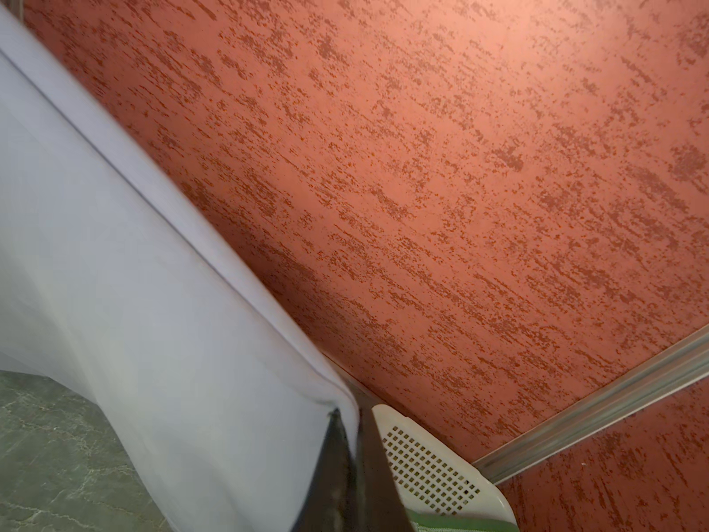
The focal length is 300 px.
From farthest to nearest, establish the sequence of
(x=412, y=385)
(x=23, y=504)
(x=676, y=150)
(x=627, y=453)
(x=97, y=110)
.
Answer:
(x=412, y=385) → (x=627, y=453) → (x=676, y=150) → (x=23, y=504) → (x=97, y=110)

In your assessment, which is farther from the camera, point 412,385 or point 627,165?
point 412,385

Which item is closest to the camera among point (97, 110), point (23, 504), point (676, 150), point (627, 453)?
point (97, 110)

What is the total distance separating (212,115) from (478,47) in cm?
40.4

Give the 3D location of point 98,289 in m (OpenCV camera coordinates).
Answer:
(-0.094, 0.008, 0.107)

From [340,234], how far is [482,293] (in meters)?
0.25

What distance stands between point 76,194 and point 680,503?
0.62 m

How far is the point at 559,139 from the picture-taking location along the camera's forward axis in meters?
0.37

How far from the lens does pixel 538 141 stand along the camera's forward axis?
37.9 cm

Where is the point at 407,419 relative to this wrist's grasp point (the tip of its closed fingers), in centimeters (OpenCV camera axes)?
(8.4, 17.5, 37.9)

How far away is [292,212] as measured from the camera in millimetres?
516

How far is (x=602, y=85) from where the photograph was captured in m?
0.34

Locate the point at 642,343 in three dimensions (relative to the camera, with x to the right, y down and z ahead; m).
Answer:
(0.425, 0.107, 0.458)

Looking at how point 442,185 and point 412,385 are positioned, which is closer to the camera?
point 442,185

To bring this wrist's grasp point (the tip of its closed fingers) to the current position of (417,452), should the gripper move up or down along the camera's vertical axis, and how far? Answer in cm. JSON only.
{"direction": "down", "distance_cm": 22.4}

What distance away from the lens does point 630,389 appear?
18.32 inches

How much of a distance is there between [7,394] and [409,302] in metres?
0.53

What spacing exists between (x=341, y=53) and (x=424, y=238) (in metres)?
0.27

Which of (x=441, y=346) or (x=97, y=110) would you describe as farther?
(x=441, y=346)

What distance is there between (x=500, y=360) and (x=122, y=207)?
57.2 cm

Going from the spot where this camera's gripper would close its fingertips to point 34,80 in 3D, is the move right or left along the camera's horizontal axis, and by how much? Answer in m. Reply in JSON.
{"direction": "left", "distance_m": 0.079}

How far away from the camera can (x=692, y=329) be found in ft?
1.42

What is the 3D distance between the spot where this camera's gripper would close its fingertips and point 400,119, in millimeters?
398

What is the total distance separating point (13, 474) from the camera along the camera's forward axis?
0.963 feet

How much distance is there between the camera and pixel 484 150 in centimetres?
39.9

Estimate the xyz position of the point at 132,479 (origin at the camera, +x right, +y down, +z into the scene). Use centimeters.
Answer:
(-25.3, 22.7, 33.7)

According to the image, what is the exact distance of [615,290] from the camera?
435 millimetres
